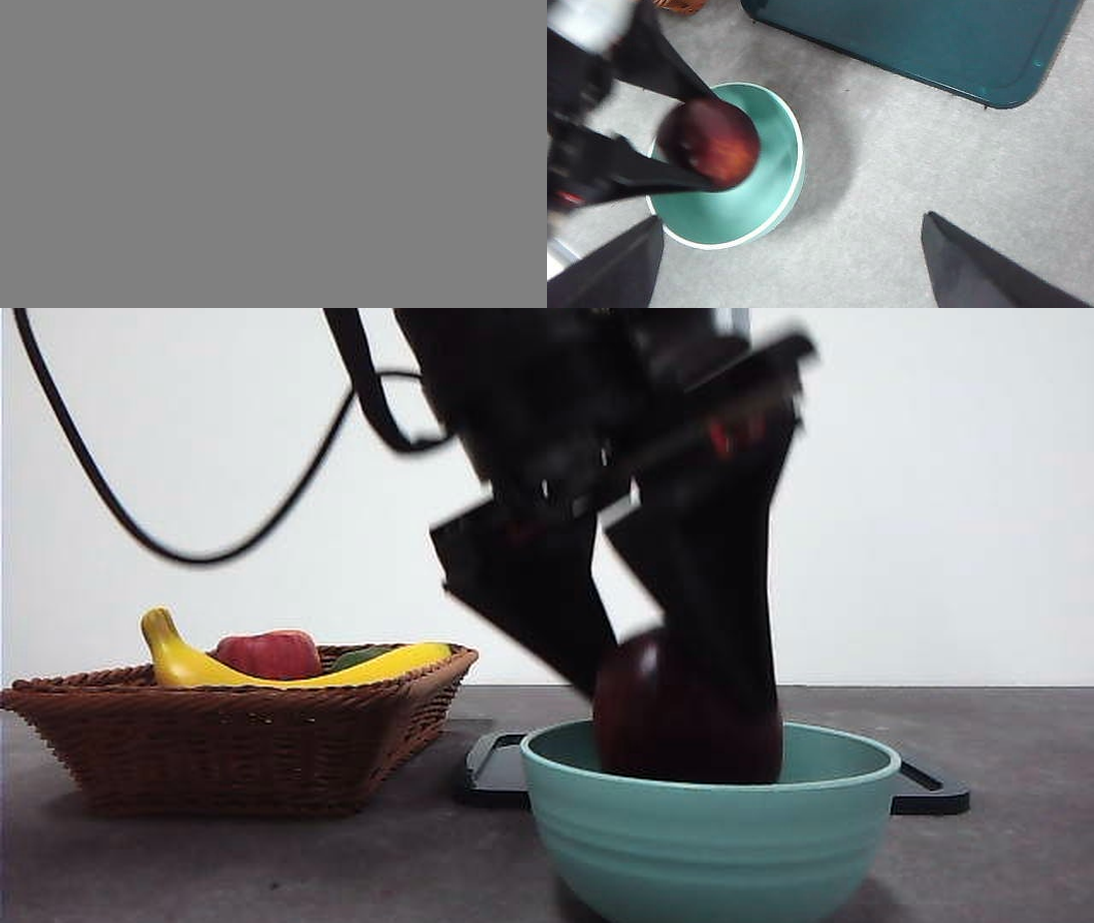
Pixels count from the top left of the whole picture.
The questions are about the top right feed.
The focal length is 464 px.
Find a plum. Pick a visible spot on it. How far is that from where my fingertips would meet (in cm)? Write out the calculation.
Where the fingertips would meet: pixel (796, 228), depth ≈ 12.3 cm
Plum: pixel (709, 140), depth ≈ 27.1 cm
Forward = object depth - fingertip depth = 27.1 - 12.3 = 14.8 cm
Right of the fingertips ≈ -4.9 cm
Down from the fingertips ≈ -1.5 cm
Total distance = √(forward² + right² + down²) = √(14.8² + (-4.9)² + (-1.5)²) = 15.7 cm
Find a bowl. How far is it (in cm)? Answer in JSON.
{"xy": [776, 170], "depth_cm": 35.2}
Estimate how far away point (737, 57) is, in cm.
42.3
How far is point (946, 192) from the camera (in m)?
0.321
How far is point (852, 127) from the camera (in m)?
0.361
